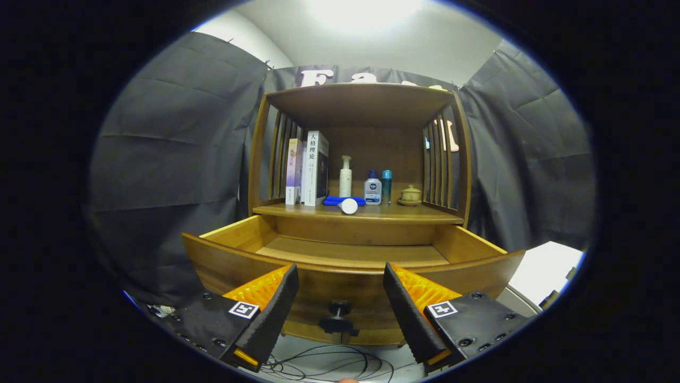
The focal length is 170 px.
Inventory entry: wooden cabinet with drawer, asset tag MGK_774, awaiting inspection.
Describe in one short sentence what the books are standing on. The books are standing on a brown wooden shelf.
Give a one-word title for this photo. Cabinet
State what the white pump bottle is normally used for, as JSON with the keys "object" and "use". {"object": "white pump bottle", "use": "dispensing liquid such as soap or lotion"}
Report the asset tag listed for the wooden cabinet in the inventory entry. Asset tag MGK_774
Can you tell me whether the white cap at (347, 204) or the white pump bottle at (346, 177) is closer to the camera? white cap
